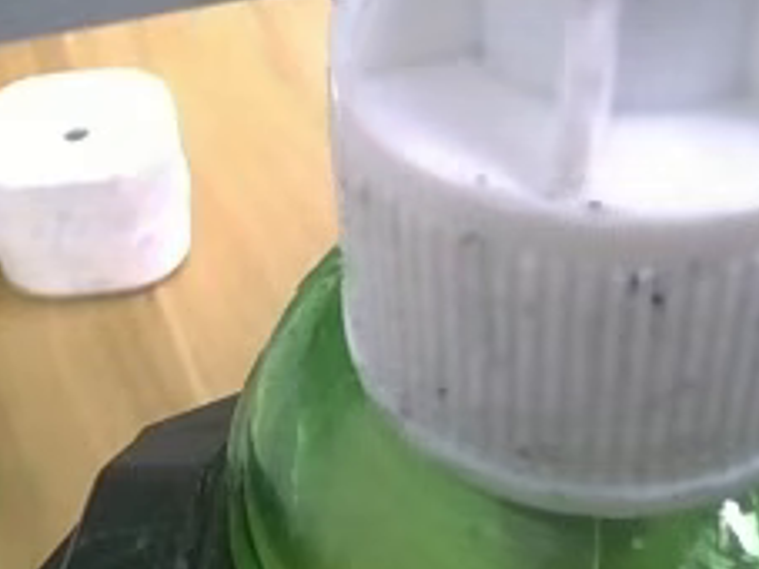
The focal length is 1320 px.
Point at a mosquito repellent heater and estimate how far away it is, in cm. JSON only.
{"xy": [58, 189], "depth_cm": 35.8}
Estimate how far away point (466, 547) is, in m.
0.061
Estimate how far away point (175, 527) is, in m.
0.070
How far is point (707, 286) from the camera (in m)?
0.052
